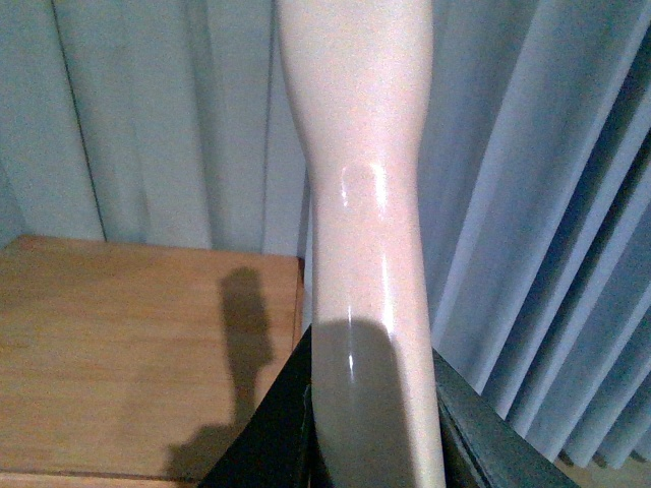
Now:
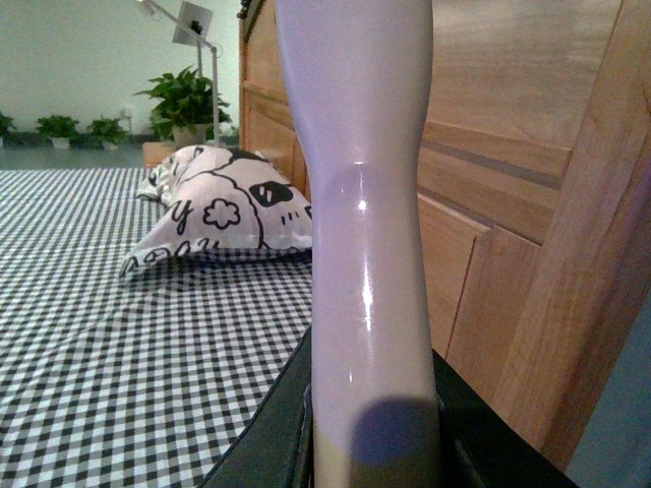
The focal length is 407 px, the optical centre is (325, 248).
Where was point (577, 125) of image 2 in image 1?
out of view
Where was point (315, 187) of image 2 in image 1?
moved
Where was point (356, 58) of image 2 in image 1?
moved
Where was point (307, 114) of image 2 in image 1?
moved
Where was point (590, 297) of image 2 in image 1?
out of view
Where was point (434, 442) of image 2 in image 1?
on the gripper
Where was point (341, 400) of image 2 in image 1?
moved
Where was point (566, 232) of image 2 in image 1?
out of view
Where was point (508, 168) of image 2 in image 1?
out of view
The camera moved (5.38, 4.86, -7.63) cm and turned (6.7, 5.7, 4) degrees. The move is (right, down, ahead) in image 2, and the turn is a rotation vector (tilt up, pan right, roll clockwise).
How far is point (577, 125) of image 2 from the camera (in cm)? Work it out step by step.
Match in image 1: out of view, so can't triangulate
Depth ≈ 32.5 cm
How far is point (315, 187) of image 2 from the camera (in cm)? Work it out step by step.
Match in image 1: it moved, so can't triangulate
Depth ≈ 9.2 cm
